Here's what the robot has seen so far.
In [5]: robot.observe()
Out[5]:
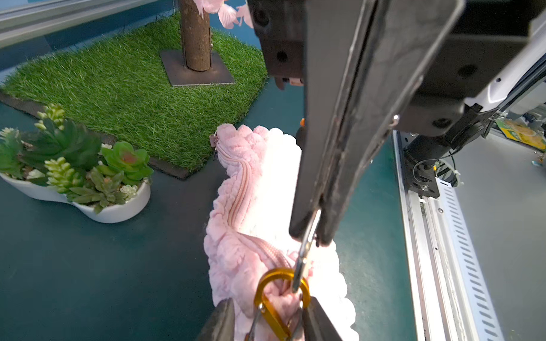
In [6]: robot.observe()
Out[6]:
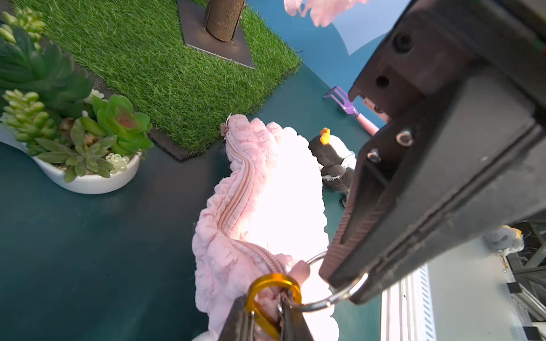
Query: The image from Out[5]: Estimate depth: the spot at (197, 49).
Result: ~43.0 centimeters.
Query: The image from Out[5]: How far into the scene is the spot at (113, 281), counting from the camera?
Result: ~20.3 centimeters.
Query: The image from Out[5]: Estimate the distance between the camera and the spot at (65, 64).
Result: ~36.5 centimeters.
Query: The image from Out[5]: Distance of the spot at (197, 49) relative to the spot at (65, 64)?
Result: ~23.0 centimeters.
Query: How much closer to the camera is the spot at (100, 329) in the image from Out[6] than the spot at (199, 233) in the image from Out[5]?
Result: 10.6 centimeters.
